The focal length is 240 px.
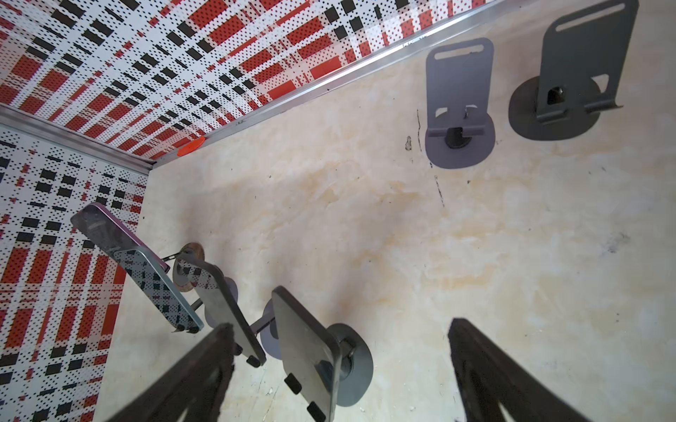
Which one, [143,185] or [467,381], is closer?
[467,381]

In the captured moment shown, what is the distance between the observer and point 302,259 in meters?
0.377

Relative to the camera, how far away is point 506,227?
265mm

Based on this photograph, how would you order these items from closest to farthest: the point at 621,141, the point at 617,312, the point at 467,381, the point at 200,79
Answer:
the point at 467,381, the point at 617,312, the point at 621,141, the point at 200,79

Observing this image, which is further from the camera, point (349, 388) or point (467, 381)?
point (349, 388)

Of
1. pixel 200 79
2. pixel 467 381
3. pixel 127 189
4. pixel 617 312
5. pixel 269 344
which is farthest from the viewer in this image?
pixel 127 189

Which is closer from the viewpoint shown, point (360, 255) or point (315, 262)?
point (360, 255)

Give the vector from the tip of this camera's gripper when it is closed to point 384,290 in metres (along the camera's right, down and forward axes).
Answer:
(0.056, 0.052, 0.213)

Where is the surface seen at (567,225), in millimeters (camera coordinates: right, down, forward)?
(230, 18, 242)

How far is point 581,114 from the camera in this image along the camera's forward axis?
0.852 feet

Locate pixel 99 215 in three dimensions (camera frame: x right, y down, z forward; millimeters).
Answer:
(-384, 13, 373)

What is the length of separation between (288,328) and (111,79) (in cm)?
59.7

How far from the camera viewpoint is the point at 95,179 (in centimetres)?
63.7

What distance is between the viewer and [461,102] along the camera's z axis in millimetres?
249

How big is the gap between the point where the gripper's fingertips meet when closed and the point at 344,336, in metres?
0.247

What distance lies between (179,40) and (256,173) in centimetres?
24.9

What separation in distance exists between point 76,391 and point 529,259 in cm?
93.2

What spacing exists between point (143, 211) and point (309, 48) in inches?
23.64

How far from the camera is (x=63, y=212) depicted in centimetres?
57.6

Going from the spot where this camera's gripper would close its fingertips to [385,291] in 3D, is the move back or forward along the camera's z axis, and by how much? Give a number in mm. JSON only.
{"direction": "forward", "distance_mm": 212}

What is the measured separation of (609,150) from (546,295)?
0.154 metres

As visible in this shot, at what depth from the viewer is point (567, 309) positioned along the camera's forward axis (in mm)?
226

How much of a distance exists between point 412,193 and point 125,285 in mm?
726

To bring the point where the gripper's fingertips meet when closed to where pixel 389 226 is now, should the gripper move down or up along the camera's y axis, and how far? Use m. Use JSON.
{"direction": "up", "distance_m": 0.024}

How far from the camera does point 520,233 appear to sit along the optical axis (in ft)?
0.846

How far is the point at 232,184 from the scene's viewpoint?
1.656 ft

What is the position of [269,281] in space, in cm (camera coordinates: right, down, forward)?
(-12.0, 11.8, 39.4)
